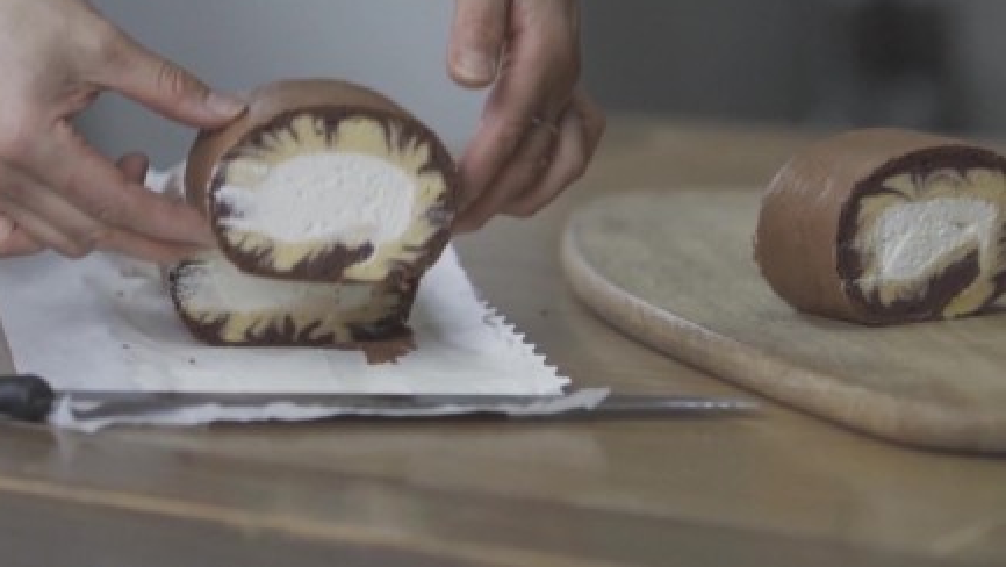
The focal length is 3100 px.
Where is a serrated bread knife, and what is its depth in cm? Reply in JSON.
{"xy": [117, 407], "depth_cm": 107.6}
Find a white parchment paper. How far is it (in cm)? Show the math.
Position in the image: (163, 356)
Endpoints: (1, 319), (591, 403)
Apparent size = √((591 - 1)² + (403 - 319)²) = 596 px
True size ≈ 22.9 cm
Distance from the camera = focal length × true size / apparent size = 3100 × 22.9 / 596 = 119.1 cm
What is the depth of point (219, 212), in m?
1.169
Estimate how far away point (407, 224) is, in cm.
117.6
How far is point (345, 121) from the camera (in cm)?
116.6
